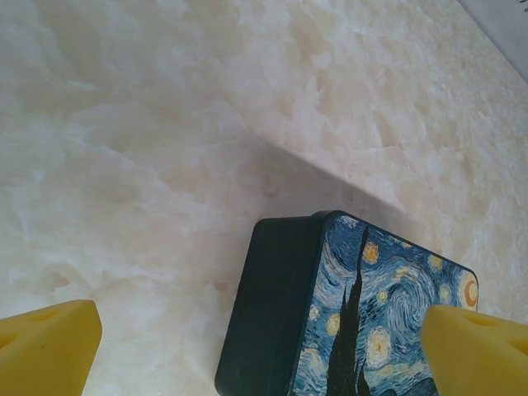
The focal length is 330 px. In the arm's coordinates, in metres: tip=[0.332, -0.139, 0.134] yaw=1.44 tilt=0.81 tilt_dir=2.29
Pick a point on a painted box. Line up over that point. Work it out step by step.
Painted box: pixel (336, 293)
Spot straight below the gripper: (145, 277)
Error right in the picture ~ 0.079 m
Error up in the picture ~ -0.006 m
Picture right, in the arm's axes = (cos(yaw), sin(yaw)) = (cos(1.44), sin(1.44)) = (0.130, 0.991)
Picture up, in the arm's axes = (-sin(yaw), cos(yaw)) = (-0.991, 0.130)
Move = error right * picture right + error up * picture up = 0.079 * (0.130, 0.991) + (-0.006) * (-0.991, 0.130) = (0.016, 0.078) m
Goal = tip + move = (0.332, -0.139) + (0.016, 0.078) = (0.348, -0.061) m
Length of the move = sqrt(0.016**2 + 0.078**2) = 0.080 m
Lined up before moving (within 0.02 m)? 0.080 >= 0.02, so no
